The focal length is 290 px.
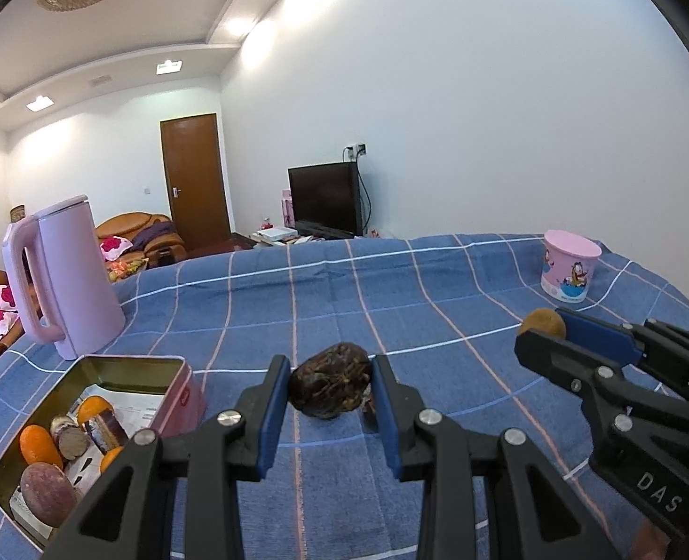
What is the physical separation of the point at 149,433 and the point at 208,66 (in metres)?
4.60

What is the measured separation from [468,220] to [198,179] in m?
3.89

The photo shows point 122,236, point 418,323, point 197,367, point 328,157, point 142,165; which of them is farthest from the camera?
point 142,165

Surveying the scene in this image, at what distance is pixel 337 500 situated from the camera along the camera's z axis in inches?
5.36

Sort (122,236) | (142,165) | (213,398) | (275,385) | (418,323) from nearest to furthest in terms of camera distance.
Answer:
(275,385) → (213,398) → (418,323) → (122,236) → (142,165)

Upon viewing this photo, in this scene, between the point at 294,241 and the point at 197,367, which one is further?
the point at 294,241

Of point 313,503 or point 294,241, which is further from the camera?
point 294,241

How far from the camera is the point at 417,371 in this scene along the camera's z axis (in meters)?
0.25

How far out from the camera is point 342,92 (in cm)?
157.8

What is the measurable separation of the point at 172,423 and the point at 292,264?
11.04 inches

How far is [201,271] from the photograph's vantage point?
15.64 inches

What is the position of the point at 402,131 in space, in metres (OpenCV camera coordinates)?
(0.312, -0.776, 1.343)

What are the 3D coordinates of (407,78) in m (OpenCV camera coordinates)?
(0.332, -1.028, 1.185)

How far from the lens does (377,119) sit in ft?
4.76

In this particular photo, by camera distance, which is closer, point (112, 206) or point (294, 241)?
point (294, 241)

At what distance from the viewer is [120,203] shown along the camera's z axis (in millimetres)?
2975

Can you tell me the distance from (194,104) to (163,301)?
4.40 meters

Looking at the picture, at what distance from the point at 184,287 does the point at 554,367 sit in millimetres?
441

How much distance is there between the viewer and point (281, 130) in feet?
7.61

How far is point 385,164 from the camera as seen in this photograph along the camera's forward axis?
1522 millimetres

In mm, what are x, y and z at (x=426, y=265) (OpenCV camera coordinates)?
(119, -21, 407)

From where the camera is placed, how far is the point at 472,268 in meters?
0.41
